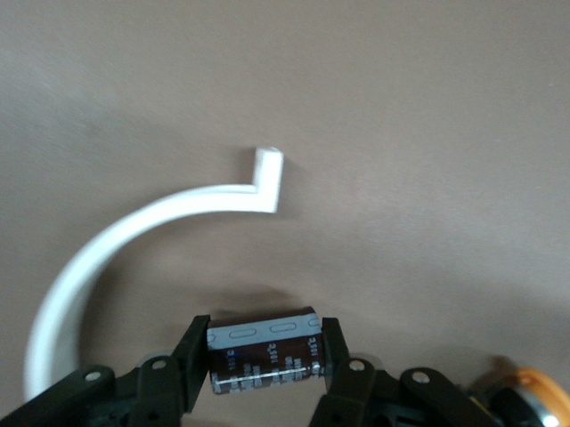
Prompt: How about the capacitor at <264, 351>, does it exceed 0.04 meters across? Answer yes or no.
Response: no

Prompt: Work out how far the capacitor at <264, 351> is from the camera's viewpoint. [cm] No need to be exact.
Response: 13

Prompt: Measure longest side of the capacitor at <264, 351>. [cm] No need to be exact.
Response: 4

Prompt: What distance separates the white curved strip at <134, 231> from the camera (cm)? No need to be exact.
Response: 13

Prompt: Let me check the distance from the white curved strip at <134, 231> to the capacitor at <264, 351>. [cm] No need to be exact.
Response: 7

